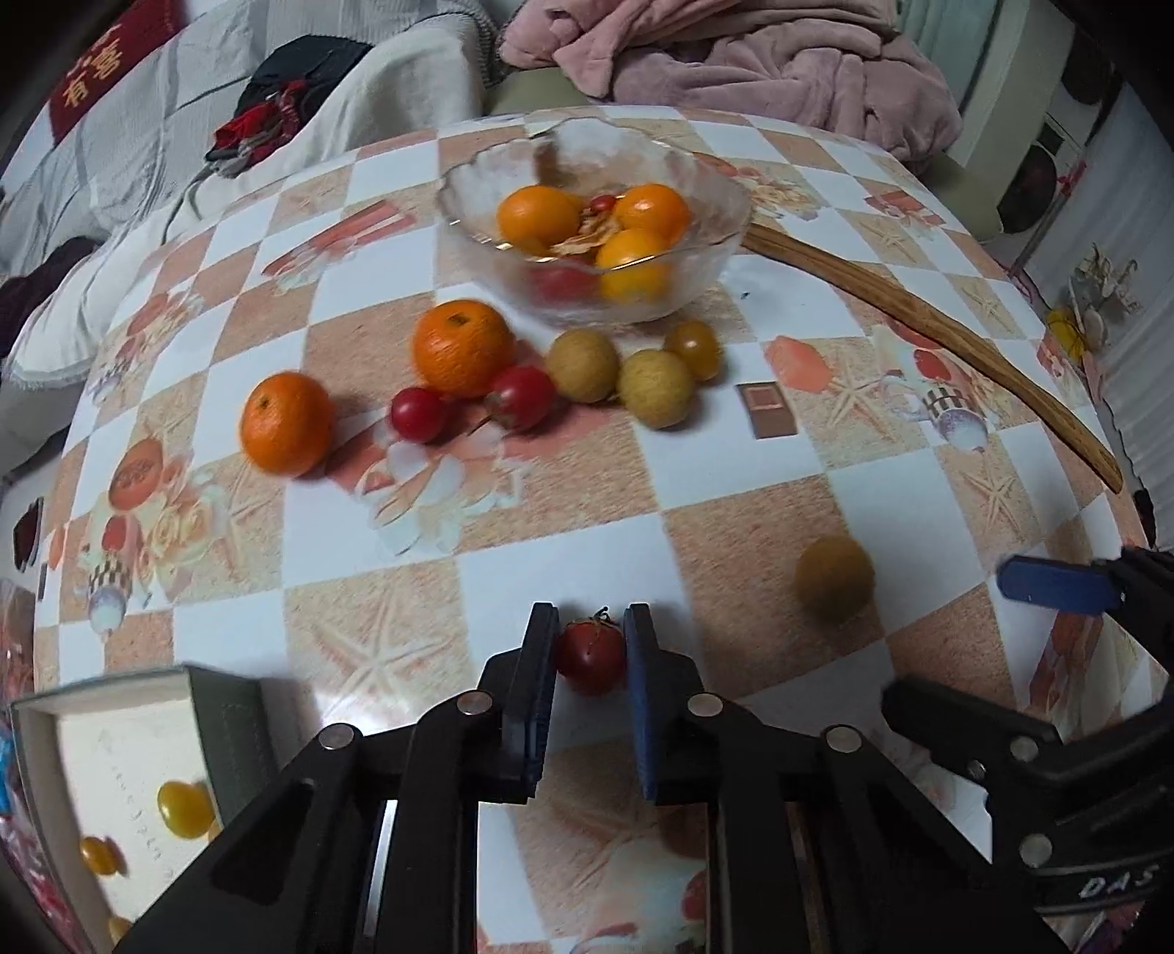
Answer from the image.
[request] How wide is the red tomato at (588, 650), so I know how far to open the claw in cm? A rough figure will do. Answer in a sentence.
[reply] Edge to edge, the red tomato at (588, 650) spans 2 cm.
[request] Measure the straight-line distance from the red tomato at (588, 650) to the long wooden stick at (764, 240). Use cm. A rough figure will do. Answer in a sentence.
[reply] The actual distance between the red tomato at (588, 650) and the long wooden stick at (764, 240) is close to 21 cm.
[request] Camera distance of the long wooden stick in cm? A rough figure will do. Answer in a sentence.
[reply] The scene depth at the long wooden stick is 20 cm.
[request] Tell me the distance from the camera to the red tomato at (588, 650). Use cm. A rough figure will do. Answer in a sentence.
[reply] In this image, the depth of the red tomato at (588, 650) is roughly 10 cm.
